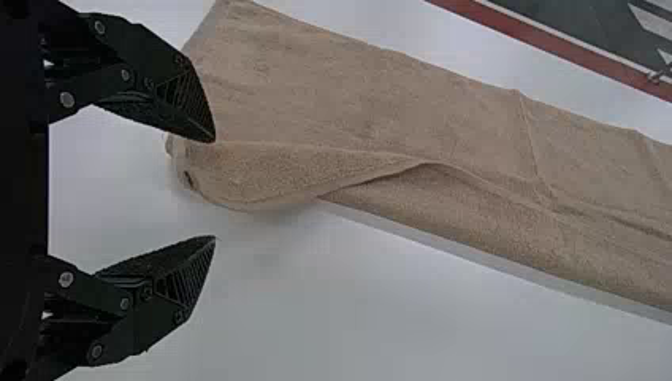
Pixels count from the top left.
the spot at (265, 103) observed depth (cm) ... 32.5
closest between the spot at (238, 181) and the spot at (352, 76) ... spot at (238, 181)
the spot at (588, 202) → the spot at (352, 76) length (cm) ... 29.4
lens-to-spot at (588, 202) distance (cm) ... 37.3
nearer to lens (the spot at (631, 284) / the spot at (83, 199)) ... spot at (83, 199)
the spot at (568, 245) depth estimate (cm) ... 32.5
